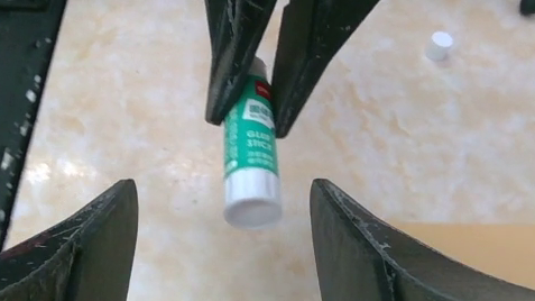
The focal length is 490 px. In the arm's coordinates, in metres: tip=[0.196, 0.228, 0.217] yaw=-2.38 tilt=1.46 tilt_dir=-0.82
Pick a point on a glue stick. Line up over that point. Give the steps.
Glue stick: at (251, 172)
Going straight down, the gripper lands at: (222, 201)
Error right in the image ≈ 0.009 m
Error up in the image ≈ 0.009 m
Image right, in the arm's axes = (cos(yaw), sin(yaw)) = (cos(-2.38), sin(-2.38)) = (-0.724, -0.690)
Image up, in the arm's axes = (-sin(yaw), cos(yaw)) = (0.690, -0.724)
Move = error right × image right + error up × image up = 0.009 × (-0.724, -0.690) + 0.009 × (0.690, -0.724) = (0.000, -0.013) m
Goal = tip + move = (0.196, 0.228) + (0.000, -0.013) = (0.196, 0.215) m
Distance to move = √(0.000² + (-0.013)²) = 0.013 m
Already lined up (within 0.02 m)? 0.013 < 0.02, so yes
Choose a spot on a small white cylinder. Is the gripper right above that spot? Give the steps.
Small white cylinder: at (440, 43)
Going straight down, the gripper lands at: (222, 201)
Error right in the image ≈ 0.213 m
Error up in the image ≈ 0.246 m
Image right, in the arm's axes = (cos(yaw), sin(yaw)) = (cos(-2.38), sin(-2.38)) = (-0.724, -0.690)
Image up, in the arm's axes = (-sin(yaw), cos(yaw)) = (0.690, -0.724)
Move = error right × image right + error up × image up = 0.213 × (-0.724, -0.690) + 0.246 × (0.690, -0.724) = (0.016, -0.325) m
Goal = tip + move = (0.196, 0.228) + (0.016, -0.325) = (0.212, -0.097) m
Distance to move = √(0.016² + (-0.325)²) = 0.325 m
Lined up (within 0.02 m)? 0.325 ≥ 0.02, so no
